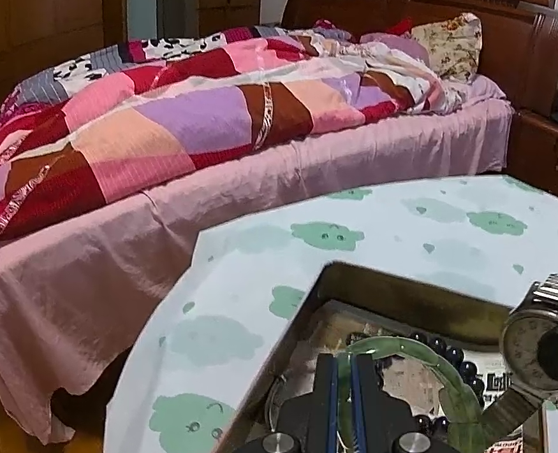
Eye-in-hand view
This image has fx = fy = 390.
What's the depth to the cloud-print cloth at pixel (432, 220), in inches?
15.1 inches.
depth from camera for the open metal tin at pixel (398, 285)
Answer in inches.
9.9 inches.
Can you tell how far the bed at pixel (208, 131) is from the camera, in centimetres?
85.1 centimetres.
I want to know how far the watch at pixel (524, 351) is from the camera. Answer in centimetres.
10.6 centimetres.
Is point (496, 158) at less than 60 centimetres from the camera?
Nope.
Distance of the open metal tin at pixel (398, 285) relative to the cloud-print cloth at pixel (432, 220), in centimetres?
15.9 centimetres.
